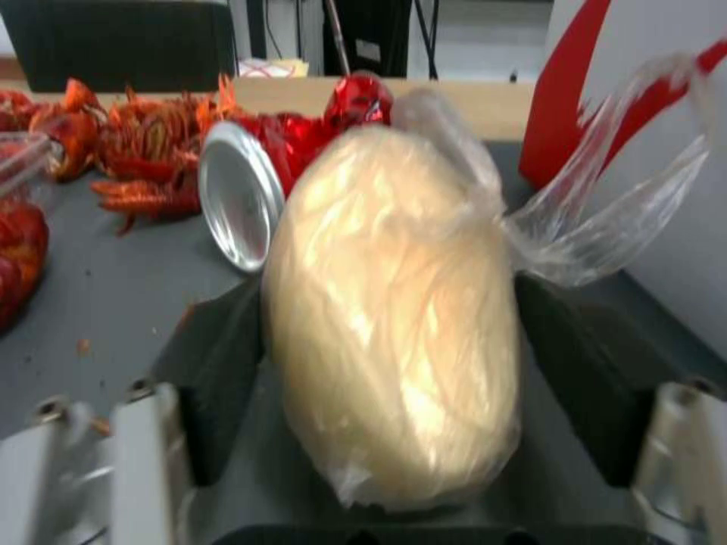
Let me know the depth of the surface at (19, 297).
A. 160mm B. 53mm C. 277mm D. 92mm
A
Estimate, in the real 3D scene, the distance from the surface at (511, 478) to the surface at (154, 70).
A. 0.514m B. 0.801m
A
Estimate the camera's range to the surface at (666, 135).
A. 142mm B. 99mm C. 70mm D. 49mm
A
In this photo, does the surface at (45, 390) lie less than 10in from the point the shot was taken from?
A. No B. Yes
B
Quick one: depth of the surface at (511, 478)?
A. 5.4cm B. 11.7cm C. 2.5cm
B
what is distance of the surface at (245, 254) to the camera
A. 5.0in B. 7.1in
B
